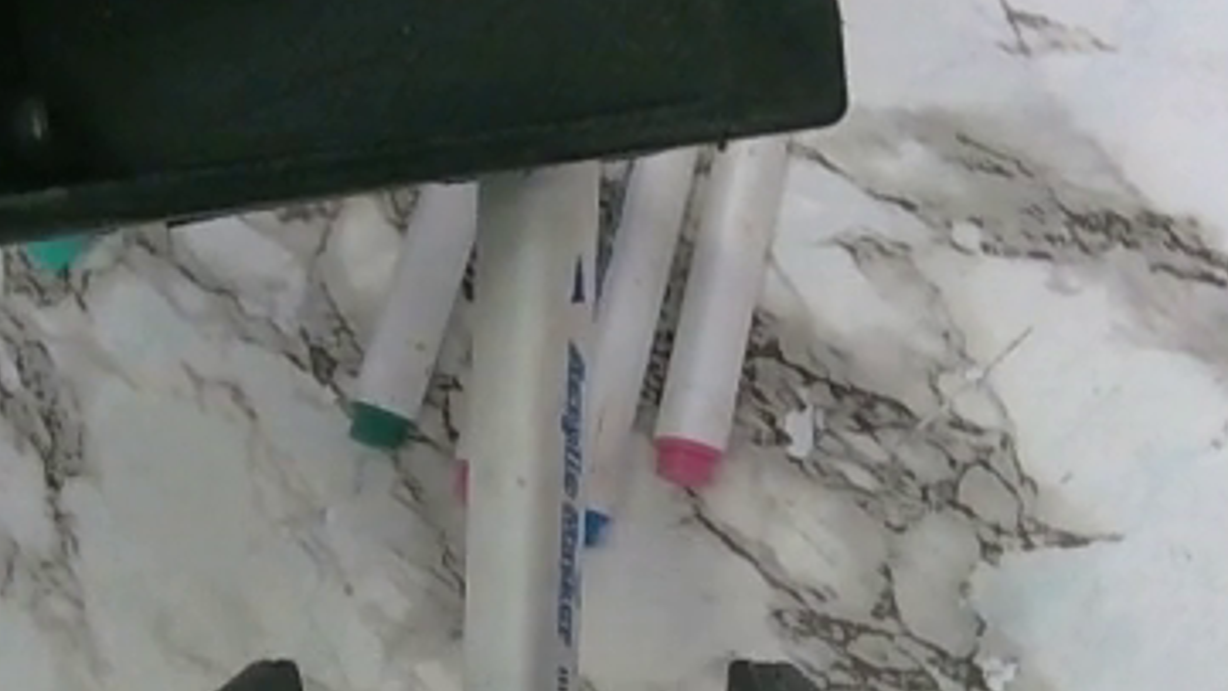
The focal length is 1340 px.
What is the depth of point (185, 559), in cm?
26.4
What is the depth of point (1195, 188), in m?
0.238
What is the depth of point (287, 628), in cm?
25.9
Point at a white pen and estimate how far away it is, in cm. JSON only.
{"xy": [522, 454], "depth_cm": 14.3}
